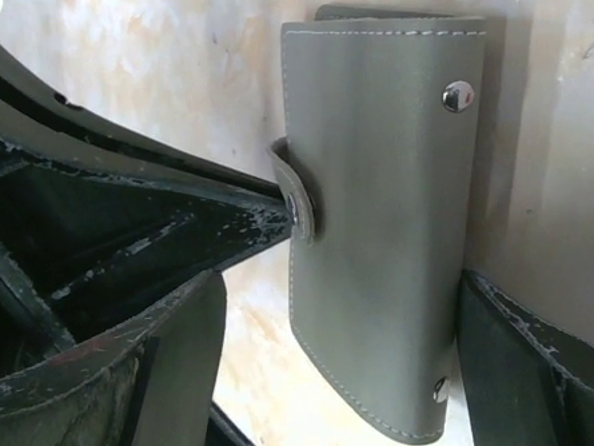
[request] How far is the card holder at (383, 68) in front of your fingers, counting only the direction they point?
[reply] Approximately 2.8 centimetres
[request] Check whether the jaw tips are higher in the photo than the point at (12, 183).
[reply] No
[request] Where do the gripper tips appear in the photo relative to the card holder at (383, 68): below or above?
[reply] Below
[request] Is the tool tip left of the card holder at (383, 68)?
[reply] Yes
